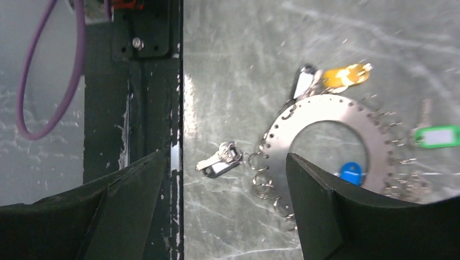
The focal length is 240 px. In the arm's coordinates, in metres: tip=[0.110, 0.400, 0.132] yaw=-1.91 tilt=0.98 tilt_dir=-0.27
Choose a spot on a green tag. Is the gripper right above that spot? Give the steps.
Green tag: at (440, 136)
Where the gripper would land: (240, 156)
Error right in the picture ≈ 0.210 m
Error up in the picture ≈ 0.021 m
Picture right, in the arm's axes = (cos(yaw), sin(yaw)) = (cos(-1.91), sin(-1.91)) = (-0.333, -0.943)
Picture up, in the arm's axes = (-sin(yaw), cos(yaw)) = (0.943, -0.333)
Move = error right * picture right + error up * picture up = 0.210 * (-0.333, -0.943) + 0.021 * (0.943, -0.333) = (-0.050, -0.205) m
Goal = tip + move = (0.110, 0.400) + (-0.050, -0.205) = (0.060, 0.195) m
Length of the move = sqrt((-0.050)^2 + (-0.205)^2) = 0.211 m
Lined up (within 0.02 m)? 0.211 >= 0.02, so no
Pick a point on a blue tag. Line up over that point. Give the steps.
Blue tag: at (350, 171)
Where the gripper would land: (240, 156)
Error right in the picture ≈ 0.118 m
Error up in the picture ≈ -0.017 m
Picture right, in the arm's axes = (cos(yaw), sin(yaw)) = (cos(-1.91), sin(-1.91)) = (-0.333, -0.943)
Picture up, in the arm's axes = (-sin(yaw), cos(yaw)) = (0.943, -0.333)
Move = error right * picture right + error up * picture up = 0.118 * (-0.333, -0.943) + (-0.017) * (0.943, -0.333) = (-0.055, -0.106) m
Goal = tip + move = (0.110, 0.400) + (-0.055, -0.106) = (0.055, 0.294) m
Length of the move = sqrt((-0.055)^2 + (-0.106)^2) = 0.119 m
Already lined up (within 0.02 m)? 0.119 >= 0.02, so no
